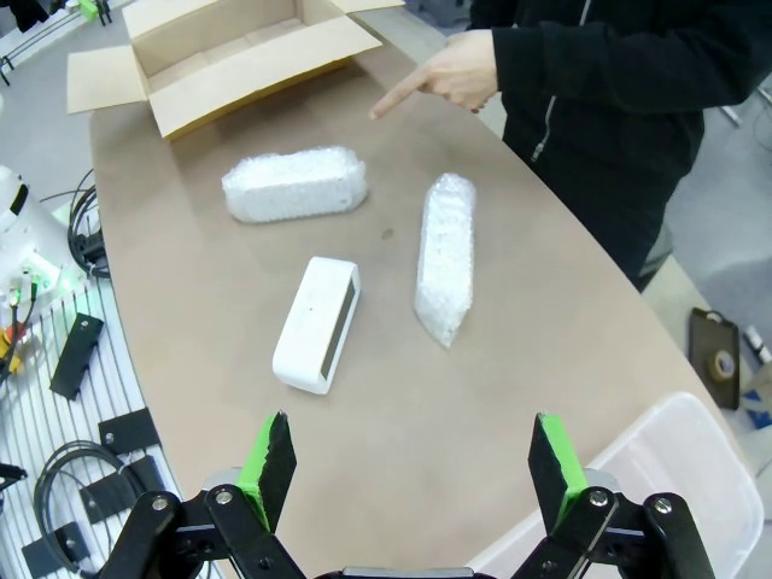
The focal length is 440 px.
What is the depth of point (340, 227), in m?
0.555
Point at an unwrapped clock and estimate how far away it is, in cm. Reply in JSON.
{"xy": [319, 321], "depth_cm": 42.1}
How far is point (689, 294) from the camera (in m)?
1.568
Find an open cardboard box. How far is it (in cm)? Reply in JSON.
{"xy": [228, 47], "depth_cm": 75.5}
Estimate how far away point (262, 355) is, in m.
0.481
